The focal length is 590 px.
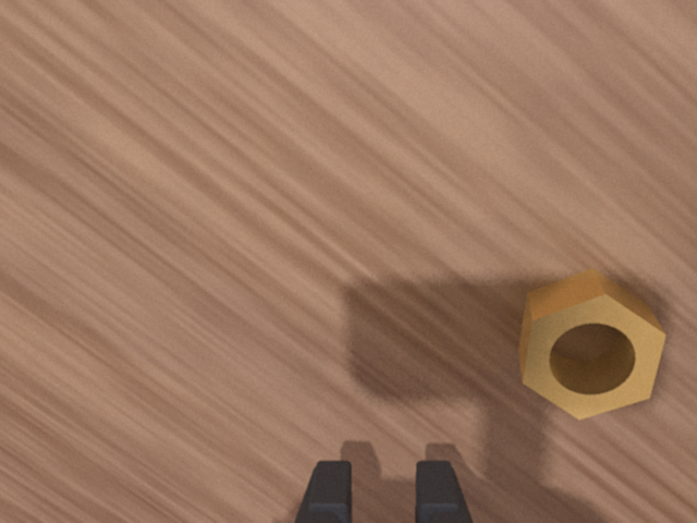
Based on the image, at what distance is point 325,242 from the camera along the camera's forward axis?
0.439 ft

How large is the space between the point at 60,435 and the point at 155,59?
0.363 feet

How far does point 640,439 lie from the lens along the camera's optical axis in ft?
0.448

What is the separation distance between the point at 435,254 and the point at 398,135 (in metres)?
0.027

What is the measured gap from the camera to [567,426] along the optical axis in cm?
13.9

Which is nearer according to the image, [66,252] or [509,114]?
[509,114]

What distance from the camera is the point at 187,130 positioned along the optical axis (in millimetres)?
130

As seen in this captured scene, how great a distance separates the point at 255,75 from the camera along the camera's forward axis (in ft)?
0.403

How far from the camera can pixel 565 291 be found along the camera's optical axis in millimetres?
120

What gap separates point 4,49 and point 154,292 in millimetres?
62

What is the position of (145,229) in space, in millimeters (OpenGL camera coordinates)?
(-48, 8, -142)

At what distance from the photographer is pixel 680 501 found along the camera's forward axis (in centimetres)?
14.1

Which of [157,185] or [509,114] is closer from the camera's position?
[509,114]

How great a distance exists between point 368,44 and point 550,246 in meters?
0.056

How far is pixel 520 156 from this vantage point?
0.118 metres

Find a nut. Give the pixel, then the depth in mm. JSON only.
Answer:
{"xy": [601, 373], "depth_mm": 125}

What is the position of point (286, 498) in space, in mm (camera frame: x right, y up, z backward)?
(-17, -66, -165)

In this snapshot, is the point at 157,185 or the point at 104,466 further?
the point at 104,466
